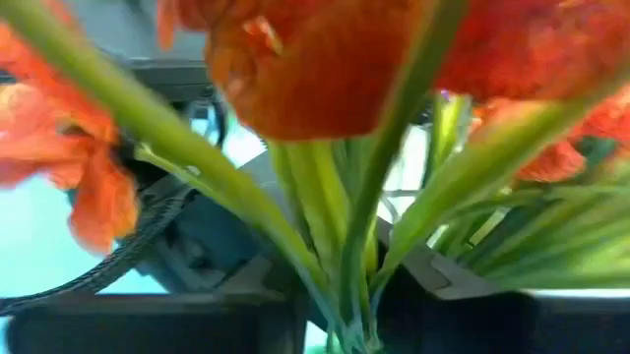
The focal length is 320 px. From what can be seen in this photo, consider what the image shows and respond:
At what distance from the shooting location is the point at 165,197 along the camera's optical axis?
160 millimetres

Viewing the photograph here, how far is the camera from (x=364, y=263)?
77 mm

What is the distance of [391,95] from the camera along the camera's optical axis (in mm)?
56

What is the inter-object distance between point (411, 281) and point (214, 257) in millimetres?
108

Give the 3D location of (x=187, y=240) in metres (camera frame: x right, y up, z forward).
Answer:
(-0.060, -0.032, 0.151)

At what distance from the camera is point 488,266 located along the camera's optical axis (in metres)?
0.10

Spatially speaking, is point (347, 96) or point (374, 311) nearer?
point (347, 96)

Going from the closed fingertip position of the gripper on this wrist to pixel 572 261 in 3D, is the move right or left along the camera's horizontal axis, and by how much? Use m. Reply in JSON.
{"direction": "right", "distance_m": 0.071}

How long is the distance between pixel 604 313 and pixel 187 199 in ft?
0.51

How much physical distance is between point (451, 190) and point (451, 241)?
43mm

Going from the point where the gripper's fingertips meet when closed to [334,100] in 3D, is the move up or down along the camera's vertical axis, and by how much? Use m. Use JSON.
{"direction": "up", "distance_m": 0.031}

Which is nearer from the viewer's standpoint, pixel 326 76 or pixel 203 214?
pixel 326 76

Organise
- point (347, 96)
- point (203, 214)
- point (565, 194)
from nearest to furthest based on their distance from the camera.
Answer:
point (347, 96), point (565, 194), point (203, 214)

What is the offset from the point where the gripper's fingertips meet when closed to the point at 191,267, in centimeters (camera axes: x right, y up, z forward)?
(-6.7, -2.5, 3.9)

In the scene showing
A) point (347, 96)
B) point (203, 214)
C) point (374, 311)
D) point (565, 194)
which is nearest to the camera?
point (347, 96)

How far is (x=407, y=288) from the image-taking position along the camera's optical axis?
0.221 ft

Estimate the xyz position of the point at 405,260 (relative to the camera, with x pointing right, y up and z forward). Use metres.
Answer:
(0.021, -0.019, 0.072)

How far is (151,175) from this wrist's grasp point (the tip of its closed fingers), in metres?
0.11

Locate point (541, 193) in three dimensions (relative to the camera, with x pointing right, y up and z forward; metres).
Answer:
(0.075, -0.006, 0.104)

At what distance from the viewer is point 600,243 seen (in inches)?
3.92

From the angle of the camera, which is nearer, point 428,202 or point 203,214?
point 428,202

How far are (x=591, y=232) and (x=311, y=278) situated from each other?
91 millimetres

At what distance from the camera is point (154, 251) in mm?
150

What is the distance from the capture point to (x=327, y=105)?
5.7 centimetres

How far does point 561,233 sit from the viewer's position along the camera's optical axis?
3.99 inches

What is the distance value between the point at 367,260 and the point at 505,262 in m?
0.06

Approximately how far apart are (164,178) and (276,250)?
0.381ft
